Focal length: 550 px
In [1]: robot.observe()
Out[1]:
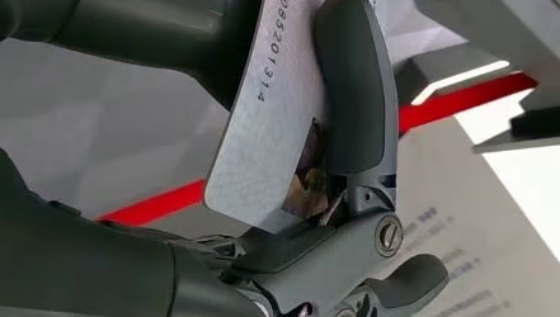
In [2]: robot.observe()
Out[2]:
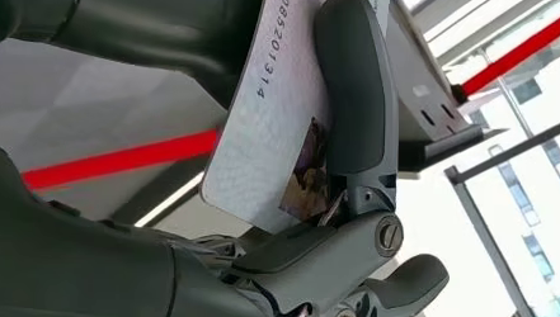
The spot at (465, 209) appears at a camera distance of 13.6 ft.
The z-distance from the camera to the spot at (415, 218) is 11.9 ft.
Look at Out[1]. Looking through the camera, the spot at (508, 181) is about 10.3 ft away.
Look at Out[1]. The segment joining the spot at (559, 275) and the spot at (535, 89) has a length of 7.2 ft.
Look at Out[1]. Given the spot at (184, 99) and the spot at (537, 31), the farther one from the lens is the spot at (184, 99).
